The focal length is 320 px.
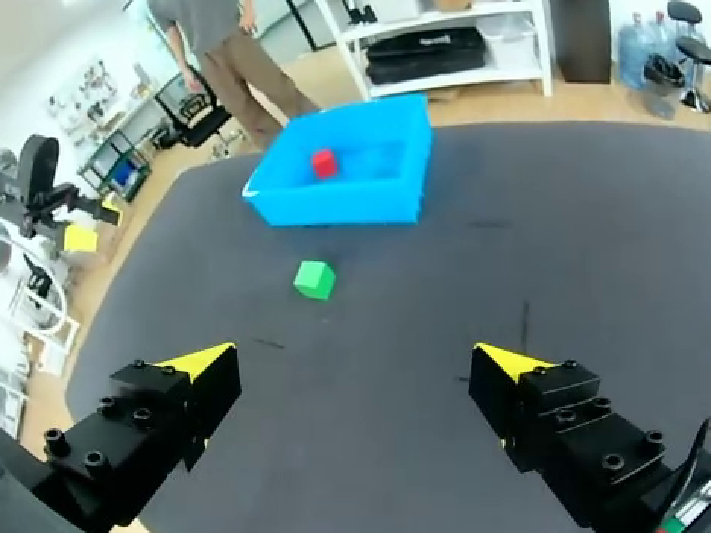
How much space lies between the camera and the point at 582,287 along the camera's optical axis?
0.790 ft

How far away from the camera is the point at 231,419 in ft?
1.03

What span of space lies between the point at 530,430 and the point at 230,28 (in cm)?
152.4

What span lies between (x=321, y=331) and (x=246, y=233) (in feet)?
0.74

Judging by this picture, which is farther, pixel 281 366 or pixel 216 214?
pixel 216 214

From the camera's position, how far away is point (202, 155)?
104.72 inches

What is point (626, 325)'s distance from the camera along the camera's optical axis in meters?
0.20

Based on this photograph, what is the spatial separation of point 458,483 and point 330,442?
0.12 m

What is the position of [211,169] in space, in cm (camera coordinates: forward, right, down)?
(66.1, -33.1, -21.6)

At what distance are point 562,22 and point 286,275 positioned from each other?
182.0cm

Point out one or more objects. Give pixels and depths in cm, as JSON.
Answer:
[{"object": "box", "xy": [339, 207], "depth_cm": 36.8}, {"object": "green cube", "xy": [315, 280], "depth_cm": 33.7}]

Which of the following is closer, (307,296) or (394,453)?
(394,453)

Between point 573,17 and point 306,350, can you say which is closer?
point 306,350

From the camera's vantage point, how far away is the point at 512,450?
75mm

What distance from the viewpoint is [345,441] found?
0.26m

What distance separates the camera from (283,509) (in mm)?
237

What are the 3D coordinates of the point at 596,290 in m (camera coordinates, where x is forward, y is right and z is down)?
(0.233, 0.218, 0.027)

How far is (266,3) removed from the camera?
8.630ft
